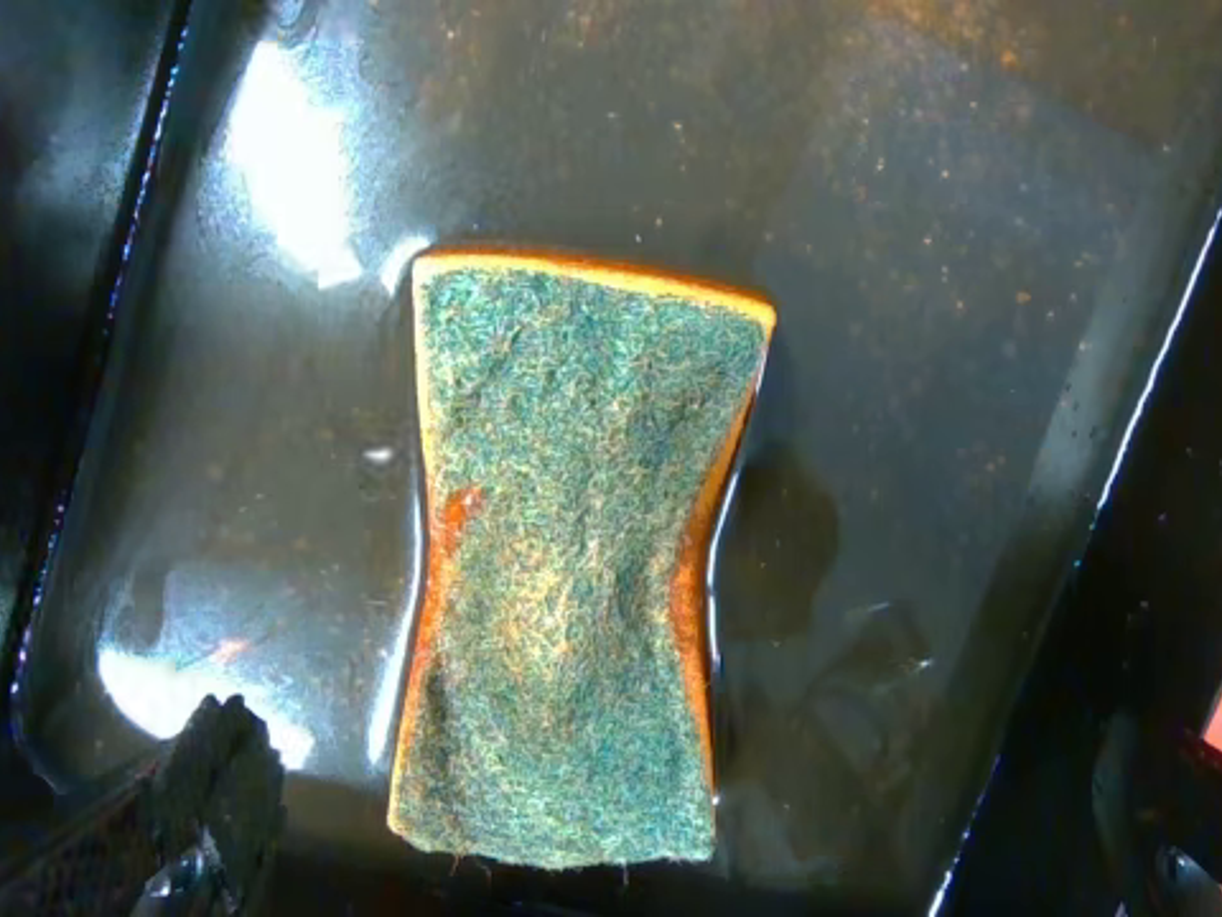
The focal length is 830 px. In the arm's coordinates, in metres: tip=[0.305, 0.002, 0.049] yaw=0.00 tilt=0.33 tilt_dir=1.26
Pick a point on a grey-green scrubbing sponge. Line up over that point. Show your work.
Grey-green scrubbing sponge: at (507, 734)
Spot straight below the gripper: (657, 639)
Error right in the image ≈ -0.024 m
Error up in the image ≈ -0.014 m
Image right, in the arm's axes = (cos(yaw), sin(yaw)) = (cos(0.00), sin(0.00)) = (1.000, 0.000)
Image up, in the arm's axes = (-sin(yaw), cos(yaw)) = (0.000, 1.000)
Move = error right × image right + error up × image up = -0.024 × (1.000, 0.000) + (-0.014) × (0.000, 1.000) = (-0.024, -0.014) m
Target = tip + move = (0.305, 0.002) + (-0.024, -0.014) = (0.281, -0.012) m
Length of the move = √((-0.024)² + (-0.014)²) = 0.028 m
Lined up before the move (within 0.02 m)? 0.028 ≥ 0.02, so no
